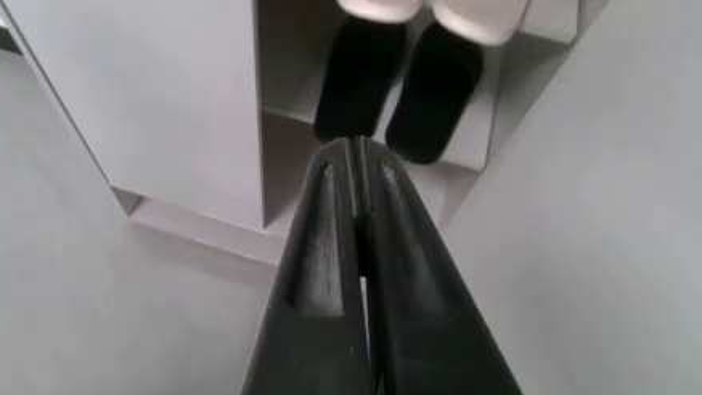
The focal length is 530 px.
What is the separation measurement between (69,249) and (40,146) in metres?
0.248

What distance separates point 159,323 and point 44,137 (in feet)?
1.584

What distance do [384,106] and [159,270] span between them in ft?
1.772

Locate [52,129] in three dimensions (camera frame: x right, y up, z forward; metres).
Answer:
(-0.635, 0.145, 1.066)

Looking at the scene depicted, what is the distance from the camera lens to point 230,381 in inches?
36.12

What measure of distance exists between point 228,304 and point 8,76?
711 mm

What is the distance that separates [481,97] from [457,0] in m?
0.291

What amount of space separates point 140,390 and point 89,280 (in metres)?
0.227

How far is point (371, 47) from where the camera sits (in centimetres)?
71.0

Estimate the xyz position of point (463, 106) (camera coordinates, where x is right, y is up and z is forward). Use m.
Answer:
(0.148, 0.123, 0.712)

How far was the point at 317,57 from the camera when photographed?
737mm

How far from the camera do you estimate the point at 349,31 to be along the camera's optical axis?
726 mm

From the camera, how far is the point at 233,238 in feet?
3.274

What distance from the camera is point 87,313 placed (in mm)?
935

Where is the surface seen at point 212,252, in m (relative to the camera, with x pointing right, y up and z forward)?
(-0.263, -0.104, 0.981)

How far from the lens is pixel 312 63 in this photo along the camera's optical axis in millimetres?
732

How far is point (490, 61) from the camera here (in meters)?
0.742

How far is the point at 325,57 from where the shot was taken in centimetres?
73.8
